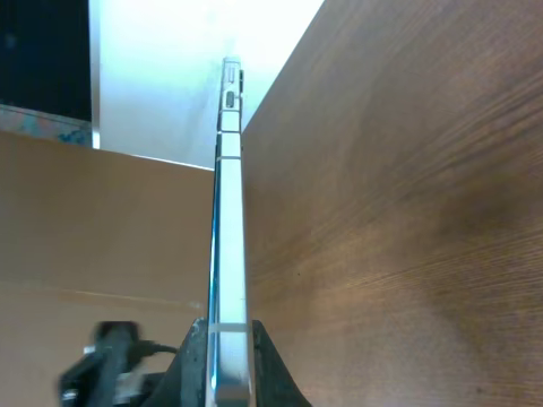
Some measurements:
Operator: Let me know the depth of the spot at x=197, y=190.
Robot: About 42.4 inches.
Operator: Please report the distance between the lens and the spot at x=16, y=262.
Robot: About 32.1 inches.
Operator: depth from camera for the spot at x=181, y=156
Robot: About 41.5 inches.
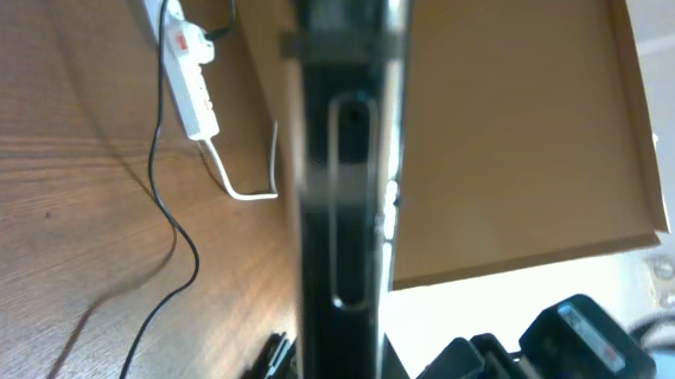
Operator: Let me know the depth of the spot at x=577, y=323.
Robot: About 6.8 inches.
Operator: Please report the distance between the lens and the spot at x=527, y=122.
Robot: About 31.9 inches.
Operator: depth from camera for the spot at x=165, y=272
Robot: About 16.8 inches.
